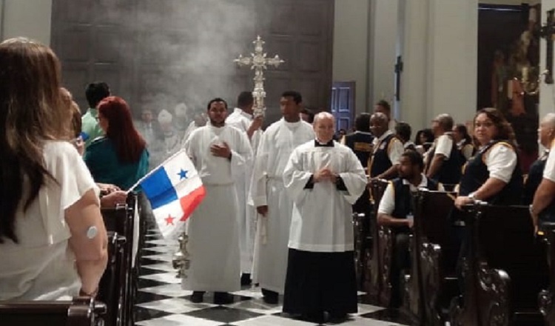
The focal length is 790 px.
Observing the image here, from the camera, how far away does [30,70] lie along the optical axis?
2.37 meters

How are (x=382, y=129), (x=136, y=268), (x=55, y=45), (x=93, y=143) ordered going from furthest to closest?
(x=55, y=45), (x=382, y=129), (x=136, y=268), (x=93, y=143)

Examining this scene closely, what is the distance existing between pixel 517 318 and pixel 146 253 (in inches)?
253

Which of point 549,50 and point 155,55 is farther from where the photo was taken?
point 155,55

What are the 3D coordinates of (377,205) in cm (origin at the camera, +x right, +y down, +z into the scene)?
(97, 41, 764)

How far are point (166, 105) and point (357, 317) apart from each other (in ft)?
31.3

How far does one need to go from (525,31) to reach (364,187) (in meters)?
12.9

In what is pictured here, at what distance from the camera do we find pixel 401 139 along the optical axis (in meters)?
9.02

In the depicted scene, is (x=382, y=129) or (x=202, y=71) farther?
(x=202, y=71)

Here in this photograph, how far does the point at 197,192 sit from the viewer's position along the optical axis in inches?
167

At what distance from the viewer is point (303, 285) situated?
21.3 ft

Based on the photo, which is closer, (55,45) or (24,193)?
(24,193)

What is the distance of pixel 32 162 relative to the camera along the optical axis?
2.32 metres

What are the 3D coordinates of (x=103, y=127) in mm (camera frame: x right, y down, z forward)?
(-1145, -237, 5223)

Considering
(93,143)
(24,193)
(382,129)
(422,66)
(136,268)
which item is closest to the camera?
(24,193)

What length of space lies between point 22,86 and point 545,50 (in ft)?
28.8

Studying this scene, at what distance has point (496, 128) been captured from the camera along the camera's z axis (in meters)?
5.71

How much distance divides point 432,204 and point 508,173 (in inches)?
34.8

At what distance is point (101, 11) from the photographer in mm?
15492

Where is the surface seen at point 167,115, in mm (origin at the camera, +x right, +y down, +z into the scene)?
(-2092, -895, 15070)

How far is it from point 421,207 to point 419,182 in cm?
96

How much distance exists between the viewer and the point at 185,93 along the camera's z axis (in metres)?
15.6

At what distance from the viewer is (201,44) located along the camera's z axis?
15.7 metres
